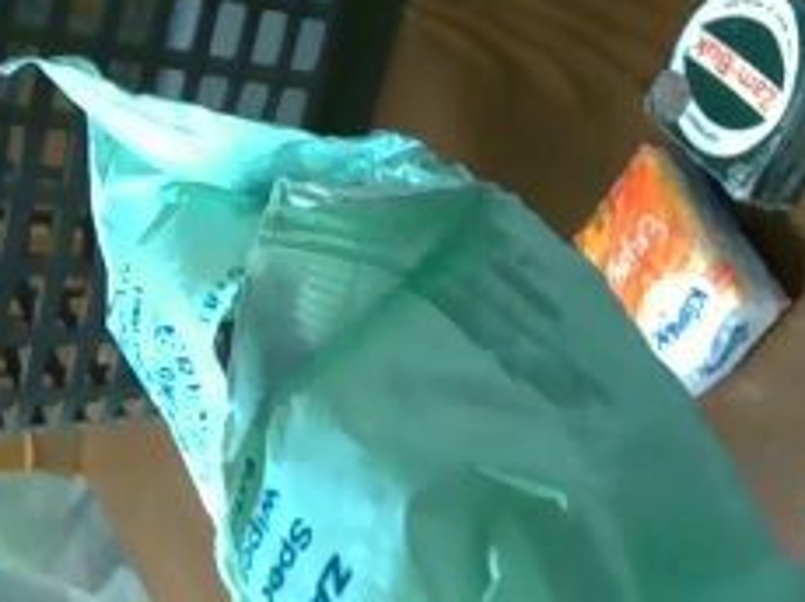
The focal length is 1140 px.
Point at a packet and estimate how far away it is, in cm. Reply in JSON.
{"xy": [659, 239], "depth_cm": 38.1}
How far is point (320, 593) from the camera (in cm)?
7.5
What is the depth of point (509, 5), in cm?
51.6
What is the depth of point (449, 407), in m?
0.080
